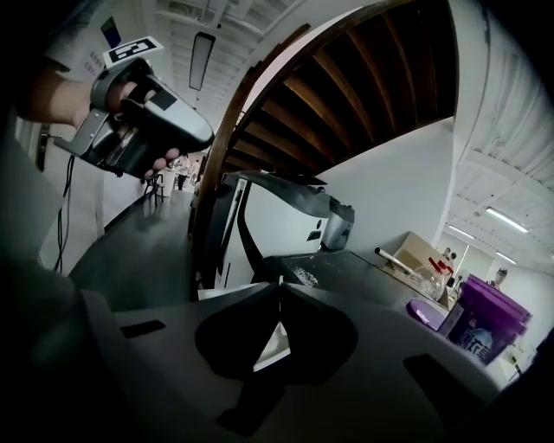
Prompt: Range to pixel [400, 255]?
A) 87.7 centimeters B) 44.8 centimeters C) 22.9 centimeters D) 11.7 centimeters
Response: A) 87.7 centimeters

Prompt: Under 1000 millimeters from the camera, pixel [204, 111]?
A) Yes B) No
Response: B) No

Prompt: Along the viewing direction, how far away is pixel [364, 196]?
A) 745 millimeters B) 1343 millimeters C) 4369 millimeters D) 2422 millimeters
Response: B) 1343 millimeters

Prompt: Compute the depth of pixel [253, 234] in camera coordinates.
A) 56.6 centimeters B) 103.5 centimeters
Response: A) 56.6 centimeters

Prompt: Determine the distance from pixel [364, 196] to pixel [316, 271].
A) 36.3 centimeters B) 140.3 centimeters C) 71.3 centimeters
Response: B) 140.3 centimeters

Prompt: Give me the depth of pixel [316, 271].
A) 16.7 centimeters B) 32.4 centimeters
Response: B) 32.4 centimeters

